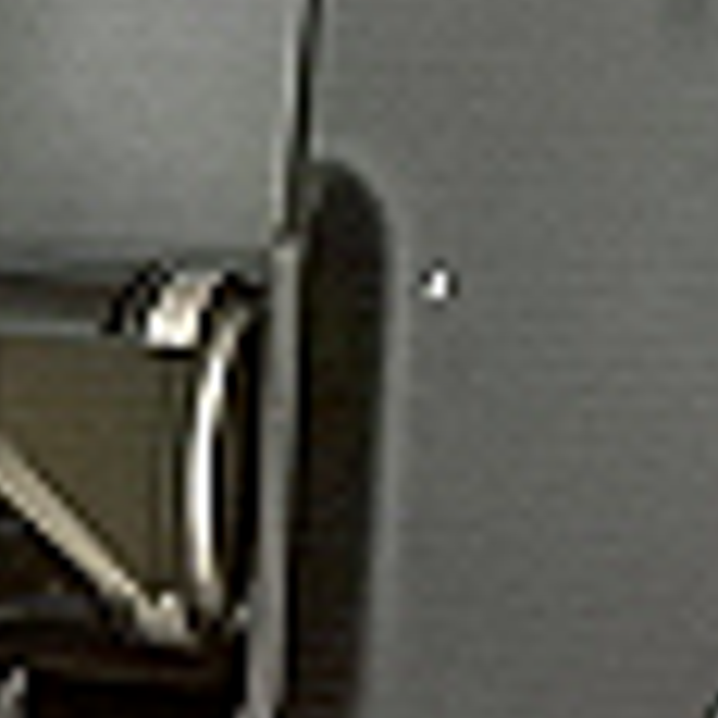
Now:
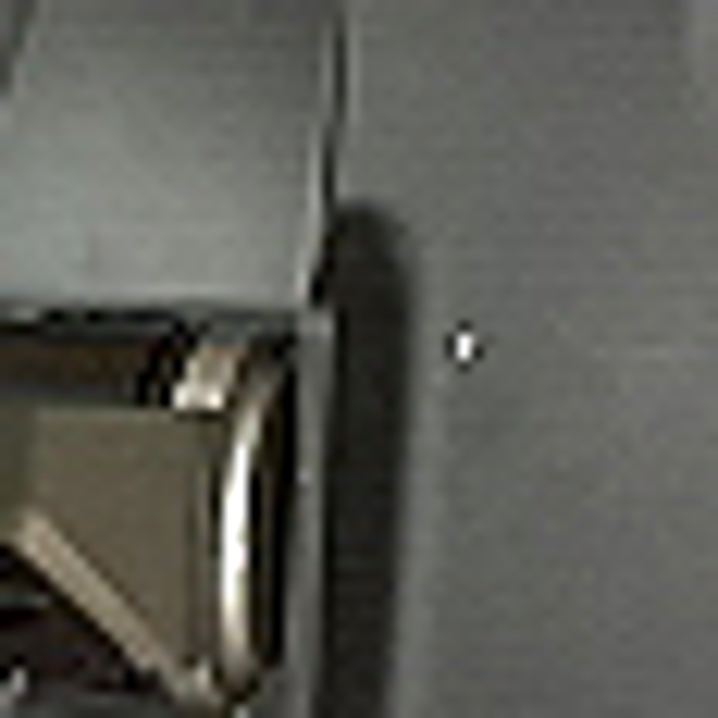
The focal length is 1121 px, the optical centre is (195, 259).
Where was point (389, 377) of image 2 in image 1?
[360, 318]
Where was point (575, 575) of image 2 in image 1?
[542, 510]
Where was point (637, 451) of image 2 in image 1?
[604, 388]
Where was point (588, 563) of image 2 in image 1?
[555, 498]
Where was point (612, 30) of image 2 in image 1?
out of view
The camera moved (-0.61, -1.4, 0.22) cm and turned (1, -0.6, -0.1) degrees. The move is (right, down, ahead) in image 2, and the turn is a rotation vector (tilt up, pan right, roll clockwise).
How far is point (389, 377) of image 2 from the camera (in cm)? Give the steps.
Same point in image 1: (360, 318)
Lens distortion: small
With the camera's turn undone = (360, 318) rotated by (-1, 0.6, 0.1) degrees = (372, 338)
Parallax in y = 338 - 377 = -39 px
Pixels from centre = 338 - 259 = 79 px
Depth = (focal length * move down - pixels from centre * move ahead) / parallax = (1121 * (-1.4) - 79 * 0.22) / (-39) = (-1569.4 - 17.38) / (-39) = -1586.78 / (-39) = 40.7 cm
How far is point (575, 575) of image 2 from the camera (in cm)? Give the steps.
Same point in image 1: (542, 510)
Lens distortion: small
With the camera's turn undone = (542, 510) rotated by (-1, 0.6, 0.1) degrees = (556, 532)
Parallax in y = 532 - 575 = -43 px
Pixels from centre = 532 - 259 = 273 px
Depth = (focal length * move down - pixels from centre * move ahead) / parallax = (1121 * (-1.4) - 273 * 0.22) / (-43) = (-1569.4 - 60.06) / (-43) = -1629.46 / (-43) = 37.9 cm
